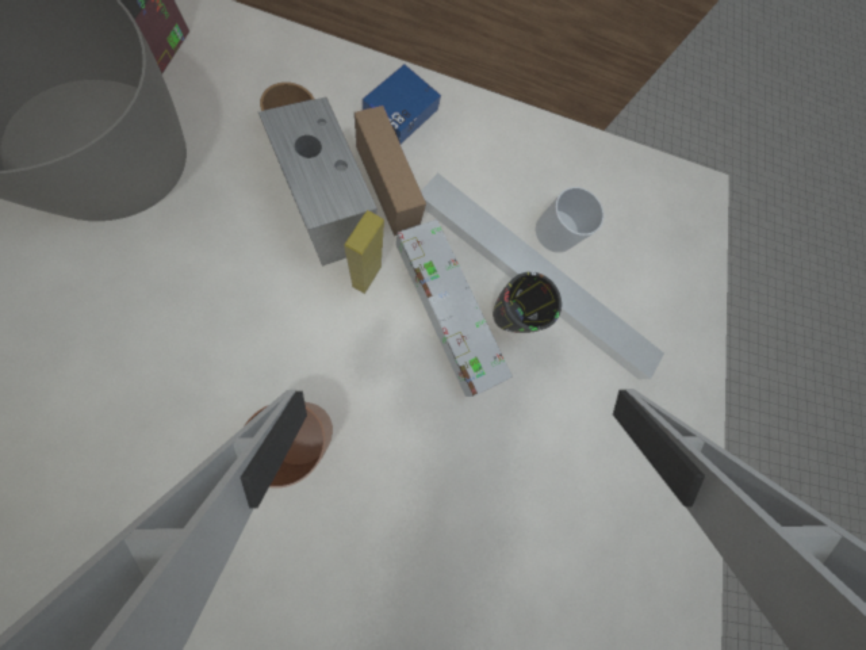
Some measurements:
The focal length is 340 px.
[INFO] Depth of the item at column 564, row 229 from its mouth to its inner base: 0.036 m
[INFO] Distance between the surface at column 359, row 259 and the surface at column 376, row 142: 0.119 m
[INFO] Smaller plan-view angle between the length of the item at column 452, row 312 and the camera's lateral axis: 65°
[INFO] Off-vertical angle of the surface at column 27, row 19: 11°
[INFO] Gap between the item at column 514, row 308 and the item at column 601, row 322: 0.013 m
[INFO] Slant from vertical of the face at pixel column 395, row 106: 90°
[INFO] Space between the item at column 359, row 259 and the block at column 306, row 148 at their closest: 0.009 m
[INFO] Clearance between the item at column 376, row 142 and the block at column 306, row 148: 0.019 m
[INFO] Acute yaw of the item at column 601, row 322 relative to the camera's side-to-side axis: 37°
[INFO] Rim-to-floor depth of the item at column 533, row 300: 0.048 m
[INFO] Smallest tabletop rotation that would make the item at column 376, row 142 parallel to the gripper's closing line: 67°
